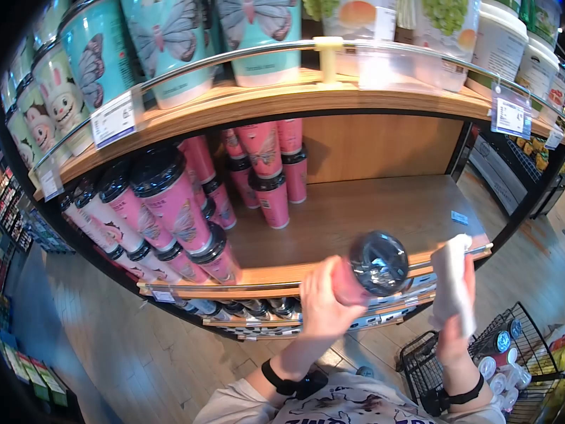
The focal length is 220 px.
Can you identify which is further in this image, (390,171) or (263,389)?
(390,171)

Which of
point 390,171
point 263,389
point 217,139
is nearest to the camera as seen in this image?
point 263,389

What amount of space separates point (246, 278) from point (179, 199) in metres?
0.303

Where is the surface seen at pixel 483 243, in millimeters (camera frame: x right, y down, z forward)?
(608, 94, 446)

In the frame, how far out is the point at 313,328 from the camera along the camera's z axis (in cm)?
28.4

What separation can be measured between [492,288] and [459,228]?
207.8 cm

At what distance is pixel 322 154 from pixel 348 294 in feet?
1.432

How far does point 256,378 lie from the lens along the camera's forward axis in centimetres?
28.9

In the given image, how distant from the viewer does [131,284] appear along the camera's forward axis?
51.7 centimetres

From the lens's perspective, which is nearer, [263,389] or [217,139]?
[263,389]

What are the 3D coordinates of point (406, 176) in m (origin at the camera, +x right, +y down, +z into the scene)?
(0.433, -0.129, 0.668)

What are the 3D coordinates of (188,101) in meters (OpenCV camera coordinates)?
(-0.094, -0.107, 0.178)

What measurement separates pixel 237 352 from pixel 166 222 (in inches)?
57.68

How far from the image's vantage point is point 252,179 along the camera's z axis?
48.8 centimetres

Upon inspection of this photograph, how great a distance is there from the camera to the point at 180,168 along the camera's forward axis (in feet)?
0.843

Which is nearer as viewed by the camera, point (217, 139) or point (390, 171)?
point (217, 139)

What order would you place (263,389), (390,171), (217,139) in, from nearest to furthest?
(263,389) < (217,139) < (390,171)

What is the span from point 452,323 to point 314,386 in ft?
0.861

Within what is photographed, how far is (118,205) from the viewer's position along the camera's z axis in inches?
10.56

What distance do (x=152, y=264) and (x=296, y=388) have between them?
0.405 meters

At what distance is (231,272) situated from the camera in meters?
0.468

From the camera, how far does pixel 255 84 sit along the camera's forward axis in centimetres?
16.6

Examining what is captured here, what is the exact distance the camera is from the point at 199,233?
34.6cm
